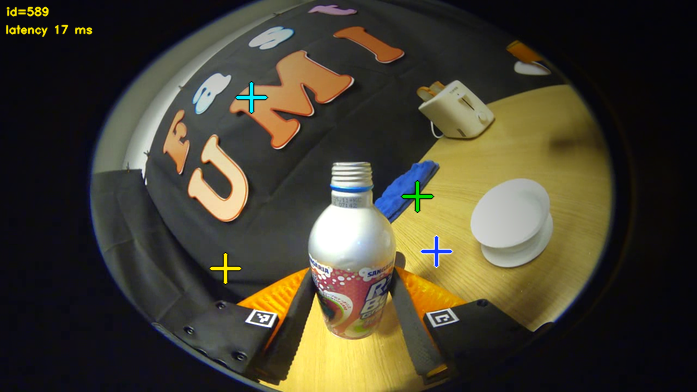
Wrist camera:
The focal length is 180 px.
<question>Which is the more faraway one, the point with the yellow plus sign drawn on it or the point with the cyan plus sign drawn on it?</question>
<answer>The point with the yellow plus sign drawn on it</answer>
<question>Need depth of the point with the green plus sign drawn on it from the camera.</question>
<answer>387 mm</answer>
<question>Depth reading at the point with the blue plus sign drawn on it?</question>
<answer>212 mm</answer>
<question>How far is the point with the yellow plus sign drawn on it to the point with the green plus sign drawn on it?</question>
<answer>826 mm</answer>
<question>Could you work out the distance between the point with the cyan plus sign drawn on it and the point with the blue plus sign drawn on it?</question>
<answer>690 mm</answer>
